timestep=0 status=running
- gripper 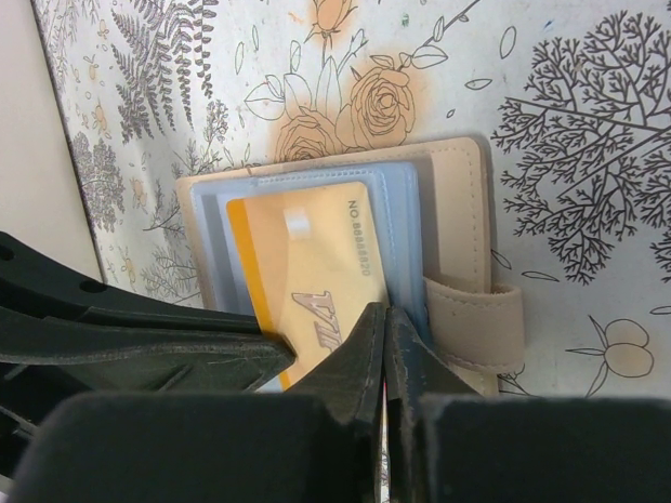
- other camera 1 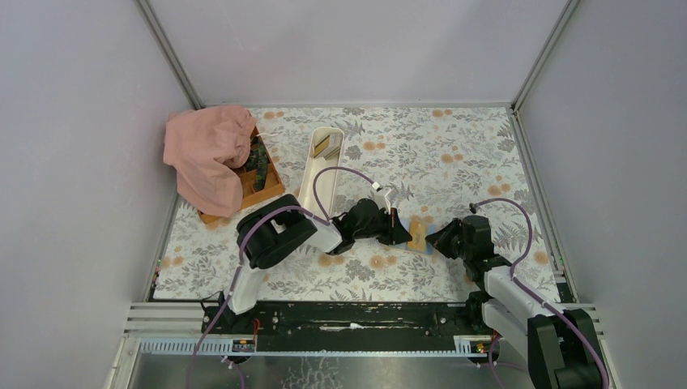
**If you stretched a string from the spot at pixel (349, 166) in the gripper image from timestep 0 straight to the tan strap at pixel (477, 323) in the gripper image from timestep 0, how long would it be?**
roughly 6.2 cm

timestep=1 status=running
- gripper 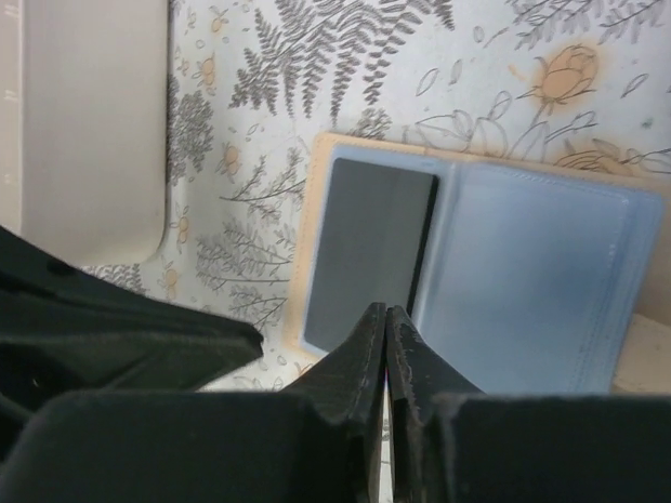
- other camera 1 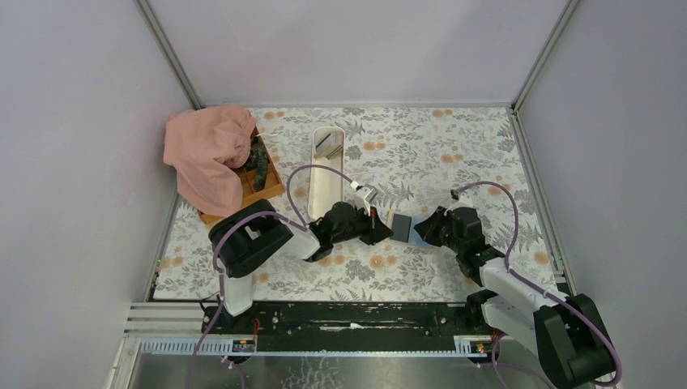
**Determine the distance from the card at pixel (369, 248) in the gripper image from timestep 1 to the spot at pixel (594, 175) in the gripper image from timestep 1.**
roughly 9.0 cm

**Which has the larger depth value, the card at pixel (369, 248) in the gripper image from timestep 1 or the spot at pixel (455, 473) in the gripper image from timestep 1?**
the card at pixel (369, 248) in the gripper image from timestep 1

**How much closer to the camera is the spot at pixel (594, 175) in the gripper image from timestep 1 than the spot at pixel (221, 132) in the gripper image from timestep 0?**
7.0 cm

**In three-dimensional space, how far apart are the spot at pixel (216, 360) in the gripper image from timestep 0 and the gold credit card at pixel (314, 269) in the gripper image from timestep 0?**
roughly 5.0 cm

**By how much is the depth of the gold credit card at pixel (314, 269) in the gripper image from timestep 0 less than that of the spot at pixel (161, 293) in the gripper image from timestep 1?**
15.9 cm

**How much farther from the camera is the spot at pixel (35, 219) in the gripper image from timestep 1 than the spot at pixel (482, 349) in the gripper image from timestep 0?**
13.1 cm

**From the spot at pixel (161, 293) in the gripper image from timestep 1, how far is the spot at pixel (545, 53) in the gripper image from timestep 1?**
roughly 26.8 cm

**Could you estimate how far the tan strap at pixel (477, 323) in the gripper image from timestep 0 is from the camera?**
roughly 12.5 cm

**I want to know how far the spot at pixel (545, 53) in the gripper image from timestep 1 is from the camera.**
roughly 15.5 cm

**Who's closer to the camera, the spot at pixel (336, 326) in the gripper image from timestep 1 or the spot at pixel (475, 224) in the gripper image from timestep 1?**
the spot at pixel (475, 224) in the gripper image from timestep 1

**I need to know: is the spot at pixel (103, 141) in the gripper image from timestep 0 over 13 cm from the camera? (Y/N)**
Y

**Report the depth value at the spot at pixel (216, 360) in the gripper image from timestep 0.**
roughly 17.4 cm

